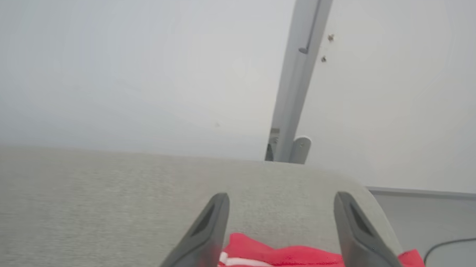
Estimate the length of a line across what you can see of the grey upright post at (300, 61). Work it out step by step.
Real size ≈ 6.7 cm
Opposite edges: (283, 58), (315, 65)
Size in pixels = √((315 - 283)² + (65 - 58)²) = 33 px
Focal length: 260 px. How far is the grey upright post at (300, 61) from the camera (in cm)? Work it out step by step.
Distance from the camera = focal length · real size / size in pixels = 260 · 6.7 / 33 = 52.8 cm
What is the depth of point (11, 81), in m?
0.395
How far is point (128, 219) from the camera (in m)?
0.280
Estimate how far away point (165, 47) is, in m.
0.416
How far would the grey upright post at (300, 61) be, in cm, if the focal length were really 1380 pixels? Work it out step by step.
Distance from the camera = focal length · real size / size in pixels = 1380 · 6.7 / 33 = 280.2 cm
